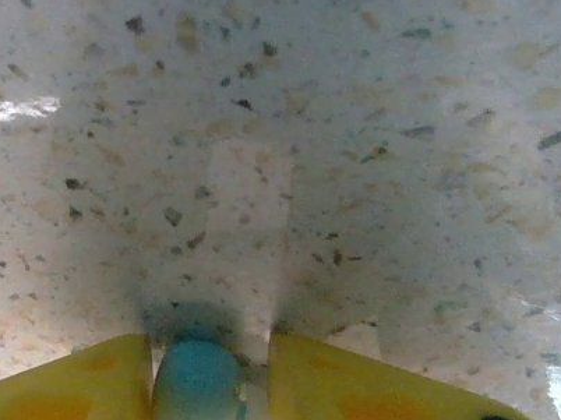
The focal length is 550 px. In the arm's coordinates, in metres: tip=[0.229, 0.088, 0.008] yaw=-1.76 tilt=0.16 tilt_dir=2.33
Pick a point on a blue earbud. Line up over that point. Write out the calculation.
Blue earbud: at (197, 398)
Spot straight below the gripper: (209, 362)
Error right in the image ~ -0.001 m
Error up in the image ~ 0.005 m, ignoring height (the point only appears below the landing spot because of the viewpoint)
Image right, in the arm's axes = (cos(yaw), sin(yaw)) = (cos(-1.76), sin(-1.76)) = (-0.188, -0.982)
Image up, in the arm's axes = (-sin(yaw), cos(yaw)) = (0.982, -0.188)
Move = error right * image right + error up * image up = -0.001 * (-0.188, -0.982) + 0.005 * (0.982, -0.188) = (0.005, 0.000) m
Target = tip + move = (0.229, 0.088) + (0.005, 0.000) = (0.234, 0.088) m
Distance to move = sqrt(0.005**2 + 0.000**2) = 0.005 m
Lined up before moving (within 0.02 m)? 0.005 < 0.02, so yes
